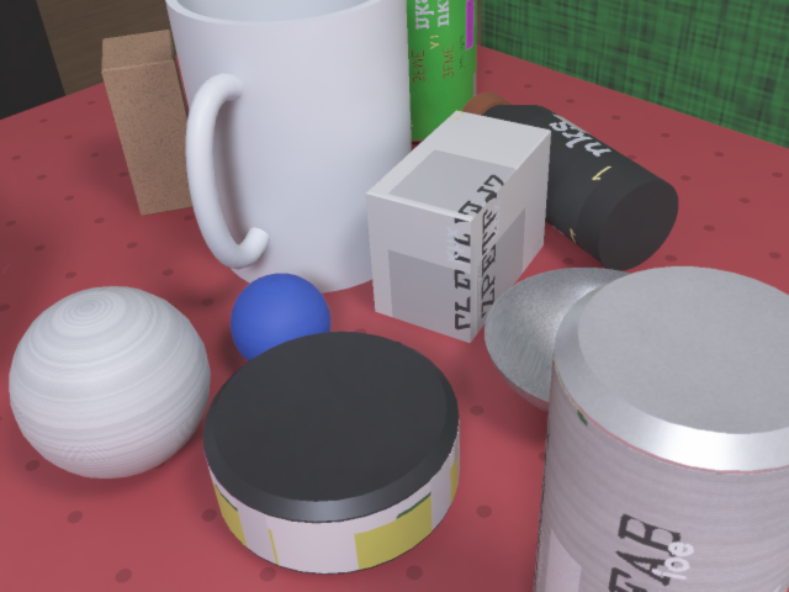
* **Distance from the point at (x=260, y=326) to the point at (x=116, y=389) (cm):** 6.8 cm
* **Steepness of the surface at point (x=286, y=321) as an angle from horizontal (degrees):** 50 degrees
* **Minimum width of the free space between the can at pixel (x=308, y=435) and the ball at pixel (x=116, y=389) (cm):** 0.4 cm
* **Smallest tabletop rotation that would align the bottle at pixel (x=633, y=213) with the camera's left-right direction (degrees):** 61 degrees
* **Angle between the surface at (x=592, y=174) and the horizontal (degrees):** 29 degrees
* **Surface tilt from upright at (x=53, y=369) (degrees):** 52 degrees
